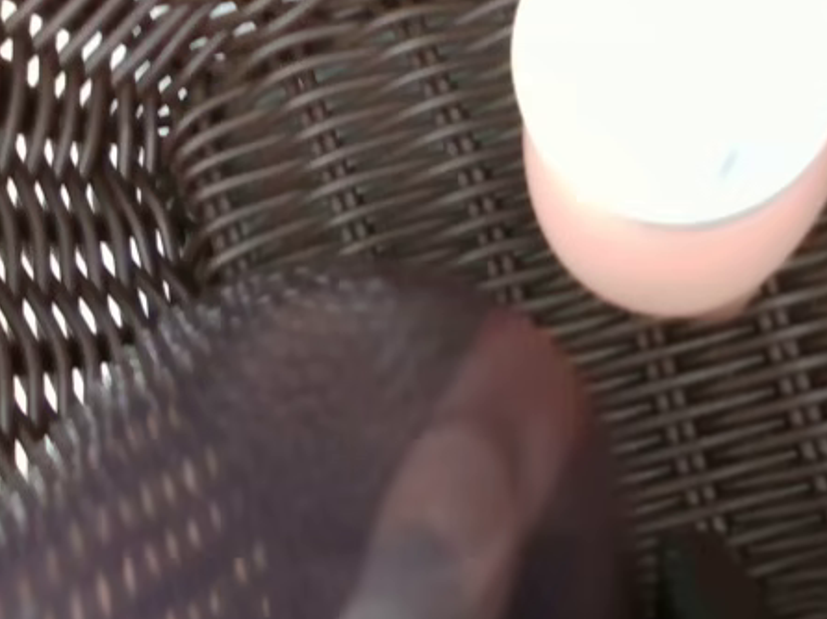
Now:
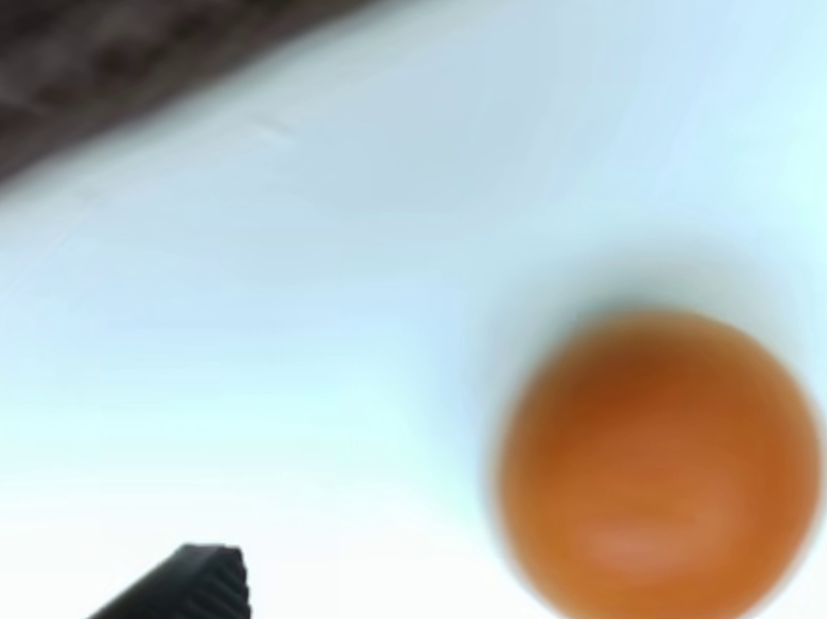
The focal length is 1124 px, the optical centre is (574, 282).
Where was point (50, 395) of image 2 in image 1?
out of view
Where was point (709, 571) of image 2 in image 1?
out of view
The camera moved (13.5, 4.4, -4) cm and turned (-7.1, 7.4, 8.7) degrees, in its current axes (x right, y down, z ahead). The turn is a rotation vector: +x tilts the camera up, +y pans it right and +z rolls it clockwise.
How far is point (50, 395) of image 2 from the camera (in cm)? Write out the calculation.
Same point in image 1: out of view, so can't triangulate
Estimated depth: about 24.4 cm
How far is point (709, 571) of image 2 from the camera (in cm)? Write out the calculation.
Same point in image 1: out of view, so can't triangulate
Estimated depth: about 22.1 cm
